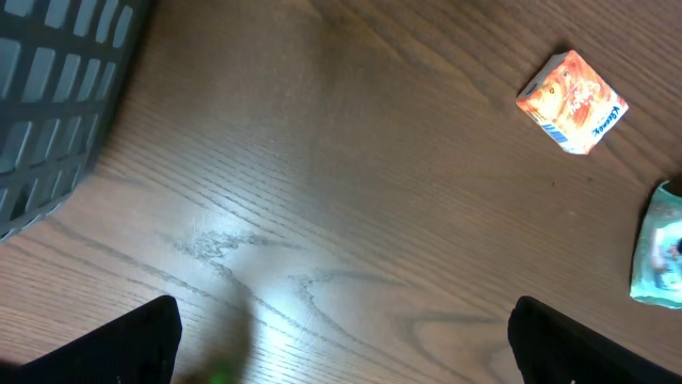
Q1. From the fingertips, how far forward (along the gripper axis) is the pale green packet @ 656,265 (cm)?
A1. 21.0 centimetres

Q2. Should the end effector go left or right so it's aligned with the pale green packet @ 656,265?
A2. right

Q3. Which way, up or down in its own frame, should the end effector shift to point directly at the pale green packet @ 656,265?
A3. down

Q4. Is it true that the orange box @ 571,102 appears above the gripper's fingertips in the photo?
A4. yes

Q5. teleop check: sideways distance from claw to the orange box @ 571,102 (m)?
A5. 0.186 metres to the right

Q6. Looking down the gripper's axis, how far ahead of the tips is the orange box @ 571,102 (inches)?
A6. 8.4 inches

